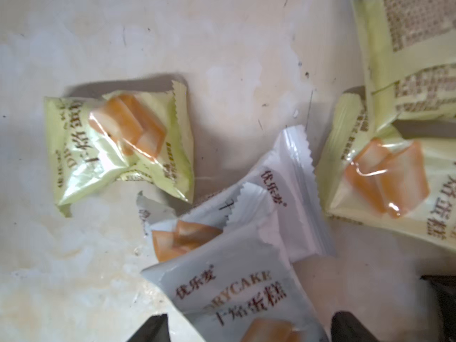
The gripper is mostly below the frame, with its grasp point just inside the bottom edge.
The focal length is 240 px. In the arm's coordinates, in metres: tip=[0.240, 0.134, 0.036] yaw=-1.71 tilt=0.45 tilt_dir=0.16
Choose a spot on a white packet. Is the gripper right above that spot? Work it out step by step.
White packet: at (236, 293)
Where the gripper would land: (248, 333)
Offset right in the image ≈ -0.004 m
Offset up in the image ≈ 0.017 m
Image right, in the arm's axes = (cos(yaw), sin(yaw)) = (cos(-1.71), sin(-1.71)) = (-0.139, -0.990)
Image up, in the arm's axes = (-sin(yaw), cos(yaw)) = (0.990, -0.139)
Move = offset right · image right + offset up · image up = -0.004 · (-0.139, -0.990) + 0.017 · (0.990, -0.139) = (0.017, 0.002) m
New position = tip + move = (0.240, 0.134) + (0.017, 0.002) = (0.257, 0.136) m
Length of the move = √(0.017² + 0.002²) = 0.017 m
Lined up (within 0.02 m)? 0.017 < 0.02, so yes
